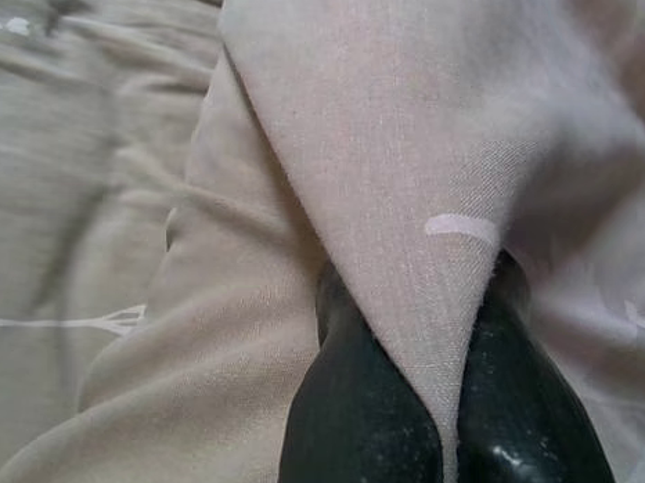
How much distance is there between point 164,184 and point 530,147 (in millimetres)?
227

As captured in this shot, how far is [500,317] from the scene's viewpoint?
0.208 feet

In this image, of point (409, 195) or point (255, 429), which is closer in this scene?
point (409, 195)

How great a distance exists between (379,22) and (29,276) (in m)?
0.212

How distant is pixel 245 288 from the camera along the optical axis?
0.395 ft

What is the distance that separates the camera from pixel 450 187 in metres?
0.074

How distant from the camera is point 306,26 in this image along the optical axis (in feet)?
0.376

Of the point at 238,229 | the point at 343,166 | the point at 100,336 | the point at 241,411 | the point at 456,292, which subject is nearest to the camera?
the point at 456,292

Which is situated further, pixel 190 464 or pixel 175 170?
pixel 175 170

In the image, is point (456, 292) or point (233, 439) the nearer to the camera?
point (456, 292)

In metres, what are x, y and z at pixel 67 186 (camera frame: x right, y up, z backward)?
(-0.119, 0.026, -0.272)

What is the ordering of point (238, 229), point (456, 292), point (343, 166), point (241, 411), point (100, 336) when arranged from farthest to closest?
point (100, 336) > point (238, 229) > point (241, 411) > point (343, 166) > point (456, 292)

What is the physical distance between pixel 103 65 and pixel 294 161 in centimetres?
23.9

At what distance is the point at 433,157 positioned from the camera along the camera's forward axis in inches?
3.13

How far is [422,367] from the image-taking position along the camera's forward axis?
0.198 feet

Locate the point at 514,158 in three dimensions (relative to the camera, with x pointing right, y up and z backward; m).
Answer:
(0.030, 0.013, -0.085)

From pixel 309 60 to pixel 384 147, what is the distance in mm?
34

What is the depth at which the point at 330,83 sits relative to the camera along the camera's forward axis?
100 mm

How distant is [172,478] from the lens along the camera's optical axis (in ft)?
0.342

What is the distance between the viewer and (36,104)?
0.909ft

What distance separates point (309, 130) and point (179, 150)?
0.214m

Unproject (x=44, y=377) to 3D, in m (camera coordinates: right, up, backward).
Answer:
(-0.116, -0.057, -0.245)
